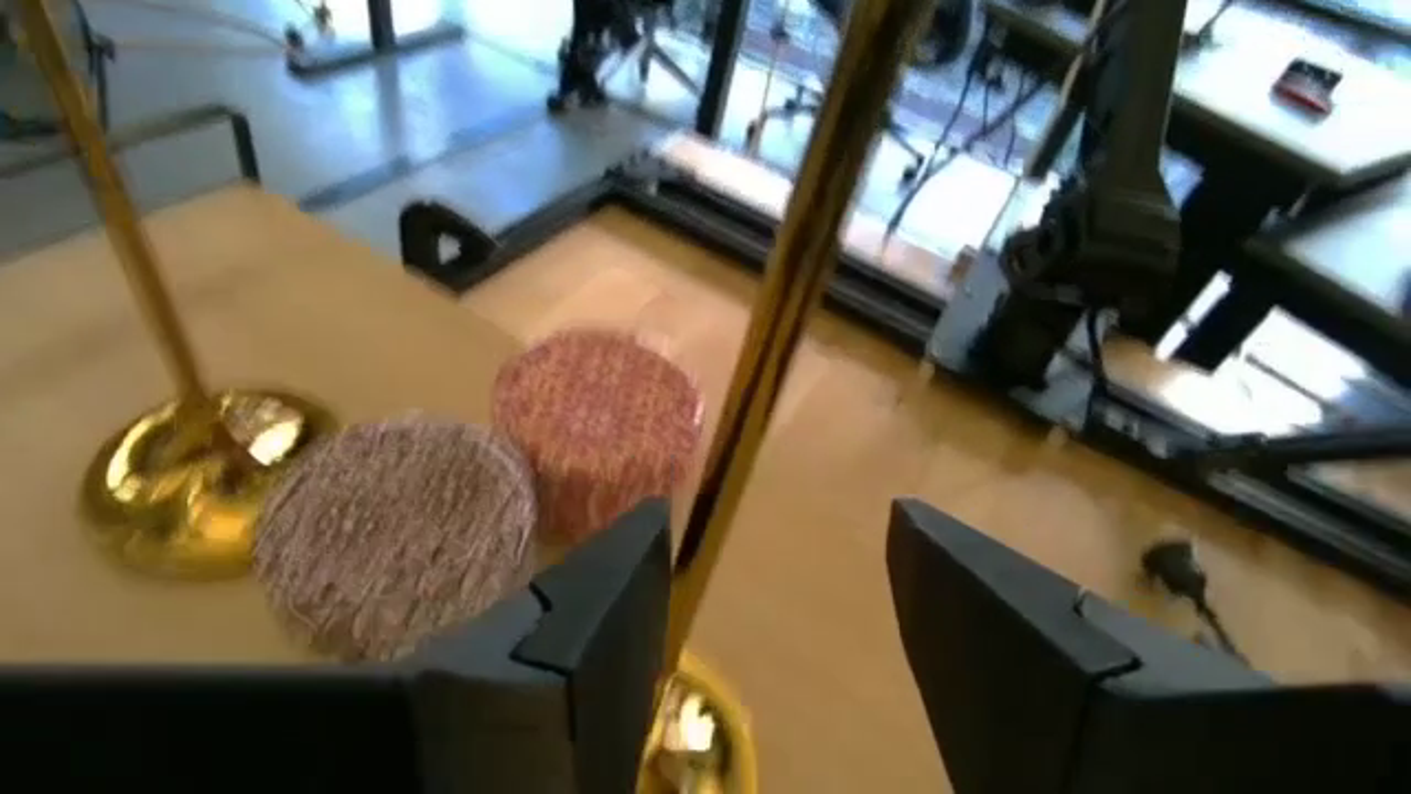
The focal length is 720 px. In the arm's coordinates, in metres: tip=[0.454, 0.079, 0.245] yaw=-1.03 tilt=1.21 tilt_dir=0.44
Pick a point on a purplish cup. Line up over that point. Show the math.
Purplish cup: pixel (397, 530)
Spot straight below the gripper: (666, 760)
Error right in the picture ~ -0.071 m
Error up in the picture ~ 0.036 m
Picture right, in the arm's axes = (cos(yaw), sin(yaw)) = (cos(-1.03), sin(-1.03)) = (0.515, -0.857)
Picture up, in the arm's axes = (-sin(yaw), cos(yaw)) = (0.857, 0.515)
Move = error right * picture right + error up * picture up = -0.071 * (0.515, -0.857) + 0.036 * (0.857, 0.515) = (-0.006, 0.079) m
New position = tip + move = (0.454, 0.079) + (-0.006, 0.079) = (0.448, 0.158) m
Distance to move = sqrt((-0.006)**2 + 0.079**2) = 0.079 m
Lined up before moving (within 0.02 m)? 0.079 >= 0.02, so no
